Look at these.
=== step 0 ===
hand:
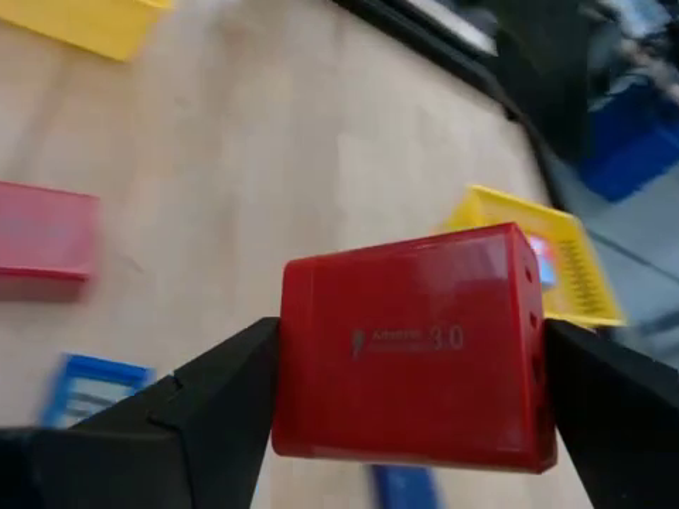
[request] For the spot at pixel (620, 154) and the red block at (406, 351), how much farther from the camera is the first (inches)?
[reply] 105.2
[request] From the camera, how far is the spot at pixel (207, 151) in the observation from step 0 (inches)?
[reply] 11.9
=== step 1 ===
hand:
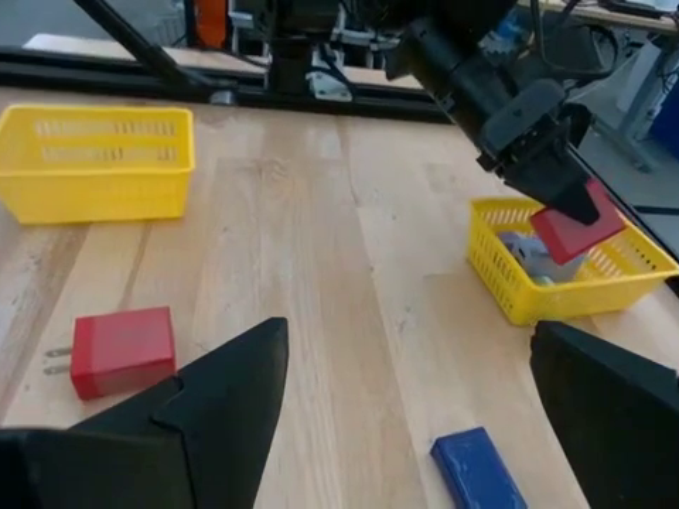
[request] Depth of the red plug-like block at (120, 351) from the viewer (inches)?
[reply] 10.9
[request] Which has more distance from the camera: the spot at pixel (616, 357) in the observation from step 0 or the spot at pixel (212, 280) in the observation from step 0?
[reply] spot at pixel (212, 280) in the observation from step 0
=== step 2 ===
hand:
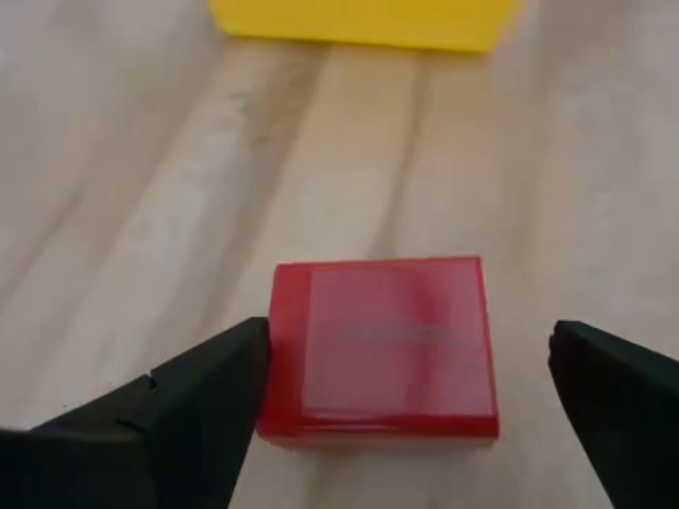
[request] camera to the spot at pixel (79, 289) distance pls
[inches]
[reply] 5.6
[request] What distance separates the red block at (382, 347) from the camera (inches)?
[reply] 4.0
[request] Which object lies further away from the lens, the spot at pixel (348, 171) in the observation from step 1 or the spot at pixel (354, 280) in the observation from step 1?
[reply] spot at pixel (348, 171) in the observation from step 1
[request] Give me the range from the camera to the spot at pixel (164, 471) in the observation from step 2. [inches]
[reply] 2.5
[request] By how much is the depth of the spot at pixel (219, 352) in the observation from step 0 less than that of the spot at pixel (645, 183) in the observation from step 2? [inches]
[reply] 2.9
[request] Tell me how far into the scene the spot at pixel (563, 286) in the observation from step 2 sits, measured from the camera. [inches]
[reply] 5.5
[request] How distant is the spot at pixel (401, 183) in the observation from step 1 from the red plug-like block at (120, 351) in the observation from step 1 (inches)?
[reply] 13.2
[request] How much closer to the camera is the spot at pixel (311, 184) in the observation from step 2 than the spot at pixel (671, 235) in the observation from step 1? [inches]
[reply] 75.3
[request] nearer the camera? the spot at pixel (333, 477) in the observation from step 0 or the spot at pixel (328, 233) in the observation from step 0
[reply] spot at pixel (333, 477) in the observation from step 0
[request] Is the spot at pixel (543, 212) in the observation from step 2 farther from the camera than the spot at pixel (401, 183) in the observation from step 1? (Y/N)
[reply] N
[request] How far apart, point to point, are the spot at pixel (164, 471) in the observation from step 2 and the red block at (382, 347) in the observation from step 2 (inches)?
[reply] 2.0
